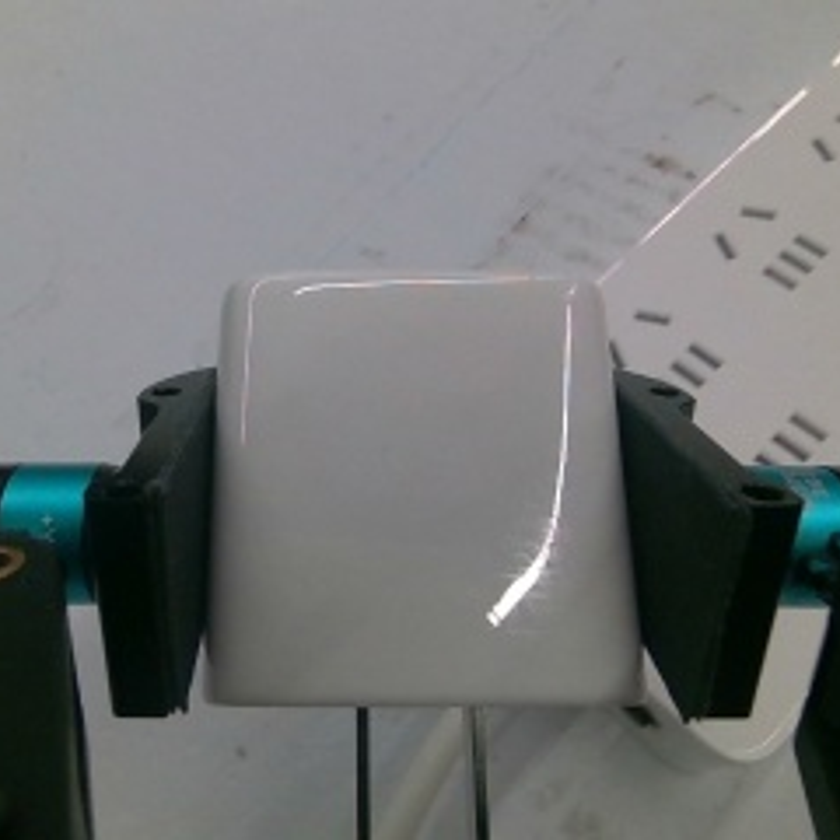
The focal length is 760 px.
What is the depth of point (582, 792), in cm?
15.9
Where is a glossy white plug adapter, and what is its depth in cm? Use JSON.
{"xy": [425, 568], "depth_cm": 7.2}
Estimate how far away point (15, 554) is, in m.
0.062
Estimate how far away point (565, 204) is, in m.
0.229
